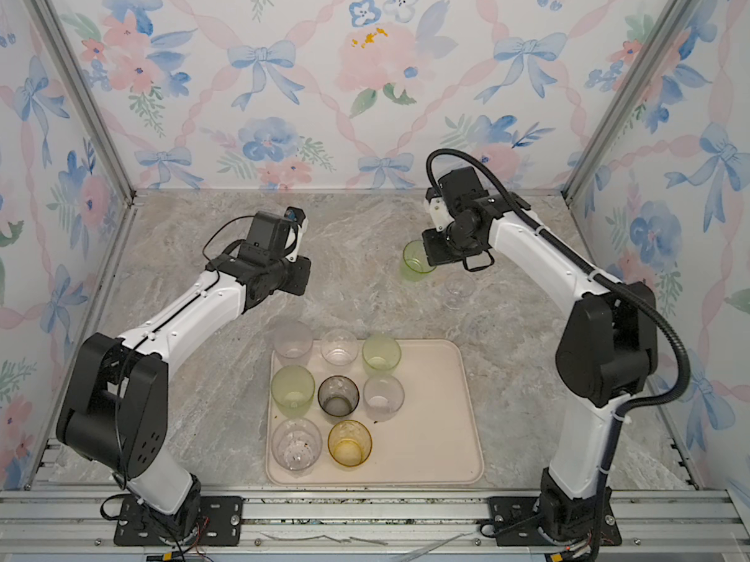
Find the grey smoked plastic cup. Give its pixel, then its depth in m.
(338, 395), 0.878 m
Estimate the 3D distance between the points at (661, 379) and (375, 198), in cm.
74.3
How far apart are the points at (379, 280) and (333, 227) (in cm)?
19.0
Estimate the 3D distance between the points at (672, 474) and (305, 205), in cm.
92.5
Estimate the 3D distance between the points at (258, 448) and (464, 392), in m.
0.40
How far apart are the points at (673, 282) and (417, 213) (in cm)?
55.6
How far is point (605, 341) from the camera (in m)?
0.52
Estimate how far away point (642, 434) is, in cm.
85.4
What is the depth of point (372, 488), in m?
0.81
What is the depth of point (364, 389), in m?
0.83
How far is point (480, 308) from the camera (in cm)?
102.9
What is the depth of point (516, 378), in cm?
92.2
